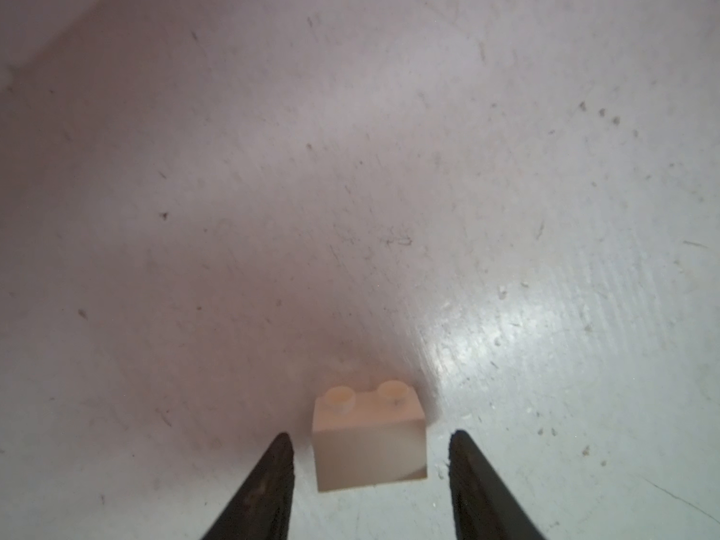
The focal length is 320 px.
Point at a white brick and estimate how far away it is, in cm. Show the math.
Position in the image: (369, 448)
Edge pixels: (312, 441), (425, 427)
Size in the image = √((425 - 312)² + (441 - 427)²) = 114 px
Physical size ≈ 3.2 cm
Depth = focal length · physical size / size in the image = 320 · 3.2 / 114 = 9.0 cm
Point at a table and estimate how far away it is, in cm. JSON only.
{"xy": [550, 240], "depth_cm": 9.7}
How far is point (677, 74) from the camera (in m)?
0.09
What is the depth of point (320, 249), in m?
0.09
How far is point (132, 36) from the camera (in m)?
0.08
